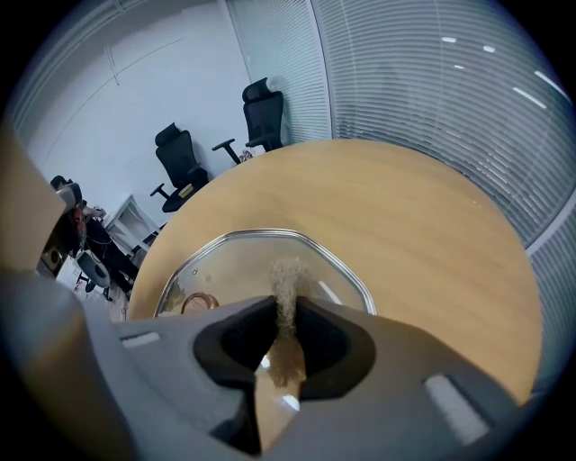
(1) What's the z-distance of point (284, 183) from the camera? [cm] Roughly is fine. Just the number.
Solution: 33
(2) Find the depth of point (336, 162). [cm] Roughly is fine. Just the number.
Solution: 36
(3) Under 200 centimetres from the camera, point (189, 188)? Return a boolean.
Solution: True
